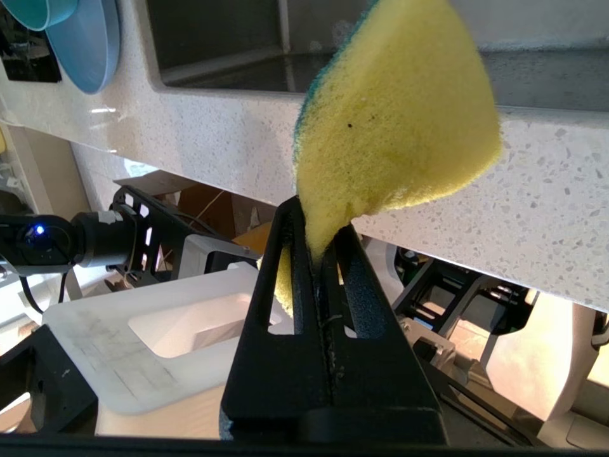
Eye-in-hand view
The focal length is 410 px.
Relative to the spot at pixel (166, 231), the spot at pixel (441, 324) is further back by 275 mm.
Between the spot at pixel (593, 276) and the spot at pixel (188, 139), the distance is 380 mm.
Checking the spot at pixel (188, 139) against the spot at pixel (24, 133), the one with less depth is the spot at pixel (188, 139).
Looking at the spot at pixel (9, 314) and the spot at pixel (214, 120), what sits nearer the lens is the spot at pixel (214, 120).
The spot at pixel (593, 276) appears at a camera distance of 231 mm.
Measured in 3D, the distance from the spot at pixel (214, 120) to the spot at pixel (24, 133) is 956 mm.
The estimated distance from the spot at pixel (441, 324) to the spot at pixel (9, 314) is 3403 mm.
